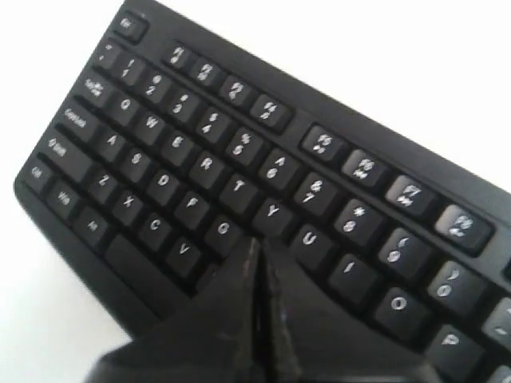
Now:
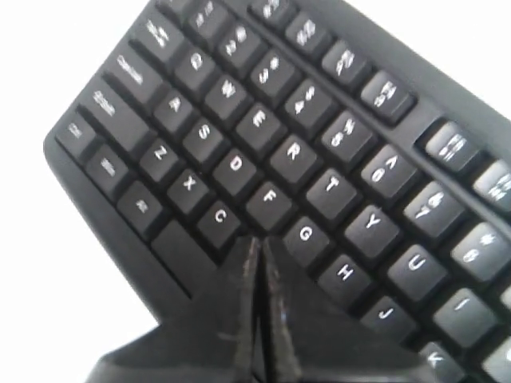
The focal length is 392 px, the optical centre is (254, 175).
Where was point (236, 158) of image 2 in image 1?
[163, 176]
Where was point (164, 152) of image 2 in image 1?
[106, 178]
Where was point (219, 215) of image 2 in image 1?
[154, 224]
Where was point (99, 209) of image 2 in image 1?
[60, 235]
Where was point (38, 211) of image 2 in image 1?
[14, 245]
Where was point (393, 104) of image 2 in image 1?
[275, 117]
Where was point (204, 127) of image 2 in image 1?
[136, 154]
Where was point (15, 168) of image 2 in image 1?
out of view
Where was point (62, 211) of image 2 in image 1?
[33, 243]
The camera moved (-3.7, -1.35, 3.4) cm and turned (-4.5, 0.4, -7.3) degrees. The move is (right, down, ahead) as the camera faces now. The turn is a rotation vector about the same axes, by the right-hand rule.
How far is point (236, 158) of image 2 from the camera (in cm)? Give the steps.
Same point in image 1: (163, 176)
Lens distortion: small
With the camera's turn undone = (163, 176) rotated by (4.5, -0.4, 7.3) degrees = (162, 133)
Shift in x = 162 - 236 = -74 px
Pixels from centre = 162 - 254 = -92 px
Depth = (focal length · move right - pixels from centre · move ahead) / shift = (392 · (-3.7) - (-92) · 3.4) / (-74) = (-1450.4 - (-312.8)) / (-74) = -1137.6 / (-74) = 15.4 cm
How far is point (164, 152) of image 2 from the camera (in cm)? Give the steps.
Same point in image 1: (106, 178)
Lens distortion: small
With the camera's turn undone = (106, 178) rotated by (4.5, -0.4, 7.3) degrees = (105, 128)
Shift in x = 105 - 164 = -59 px
Pixels from centre = 105 - 254 = -149 px
Depth = (focal length · move right - pixels from centre · move ahead) / shift = (392 · (-3.7) - (-149) · 3.4) / (-59) = (-1450.4 - (-506.6)) / (-59) = -943.8 / (-59) = 16.0 cm
